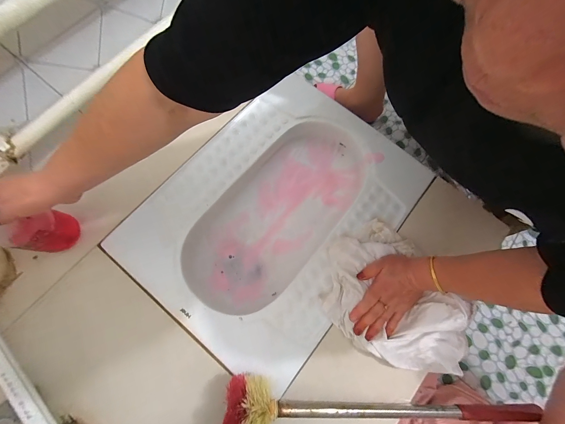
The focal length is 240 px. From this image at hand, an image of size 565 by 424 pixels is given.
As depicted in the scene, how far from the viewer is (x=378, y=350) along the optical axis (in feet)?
1.381

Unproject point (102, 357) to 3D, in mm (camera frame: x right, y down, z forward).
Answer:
(-318, 258, 434)

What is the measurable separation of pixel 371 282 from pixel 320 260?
0.099 m

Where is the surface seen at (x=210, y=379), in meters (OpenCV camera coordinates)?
(-0.125, 0.291, 0.425)

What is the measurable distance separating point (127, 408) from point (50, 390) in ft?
0.430

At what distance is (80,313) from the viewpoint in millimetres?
444

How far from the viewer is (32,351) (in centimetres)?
42.0

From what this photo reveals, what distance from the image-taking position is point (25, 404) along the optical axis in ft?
1.125

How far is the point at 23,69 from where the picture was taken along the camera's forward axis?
376mm

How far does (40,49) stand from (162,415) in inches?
24.16

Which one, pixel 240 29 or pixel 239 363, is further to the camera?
pixel 239 363

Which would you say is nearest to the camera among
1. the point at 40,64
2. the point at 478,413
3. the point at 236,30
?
the point at 236,30

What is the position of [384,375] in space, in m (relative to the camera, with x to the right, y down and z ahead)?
(0.186, 0.296, 0.442)

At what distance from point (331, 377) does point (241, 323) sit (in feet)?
0.620

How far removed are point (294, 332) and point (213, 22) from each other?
458 millimetres

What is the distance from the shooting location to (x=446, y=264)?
38.0 cm

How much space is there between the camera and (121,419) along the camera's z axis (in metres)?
0.410

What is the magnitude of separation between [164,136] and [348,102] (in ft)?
1.484

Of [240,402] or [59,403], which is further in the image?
[59,403]

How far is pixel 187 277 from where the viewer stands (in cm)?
50.0

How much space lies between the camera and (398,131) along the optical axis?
71.3 centimetres

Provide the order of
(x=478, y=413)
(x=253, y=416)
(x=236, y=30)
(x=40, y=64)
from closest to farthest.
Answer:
1. (x=236, y=30)
2. (x=253, y=416)
3. (x=40, y=64)
4. (x=478, y=413)

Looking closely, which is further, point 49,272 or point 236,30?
point 49,272
